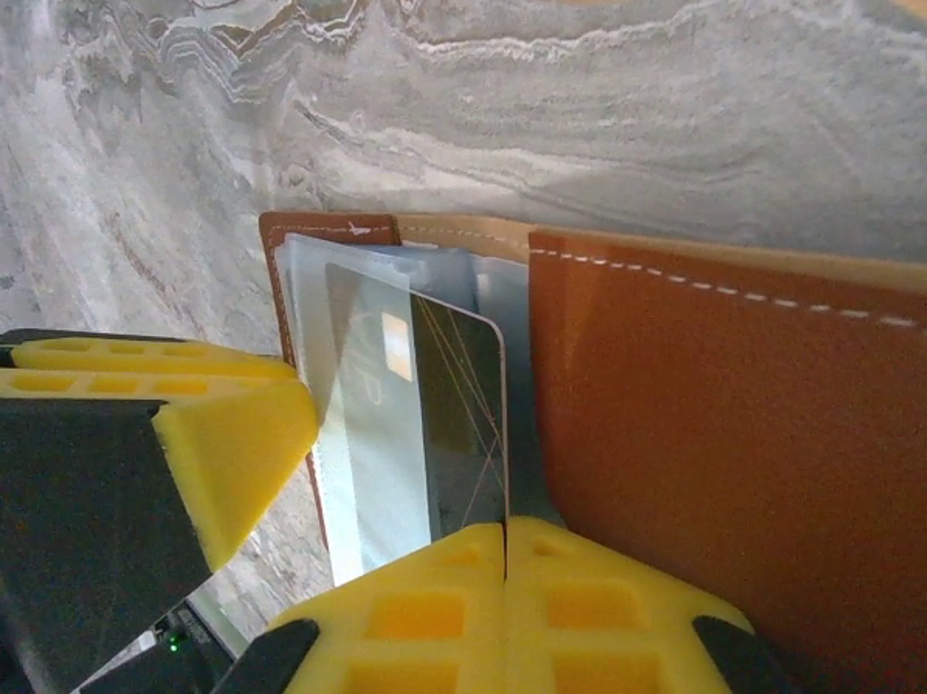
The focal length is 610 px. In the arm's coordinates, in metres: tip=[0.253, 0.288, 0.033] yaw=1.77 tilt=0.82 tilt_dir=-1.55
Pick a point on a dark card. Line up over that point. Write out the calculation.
Dark card: pixel (461, 415)
Where the gripper would land: (581, 501)
Gap right in the image ~ -0.008 m
Gap up in the image ~ 0.021 m
Image right, in the arm's axes = (cos(yaw), sin(yaw)) = (cos(1.77), sin(1.77)) = (-0.198, 0.980)
Image up, in the arm's axes = (-sin(yaw), cos(yaw)) = (-0.980, -0.198)
Move = gap right * image right + gap up * image up = -0.008 * (-0.198, 0.980) + 0.021 * (-0.980, -0.198) = (-0.019, -0.012) m
New position = tip + move = (0.253, 0.288) + (-0.019, -0.012) = (0.234, 0.276) m
Length of the move = sqrt((-0.019)**2 + (-0.012)**2) = 0.022 m
Lined up already (within 0.02 m)? 0.022 >= 0.02, so no
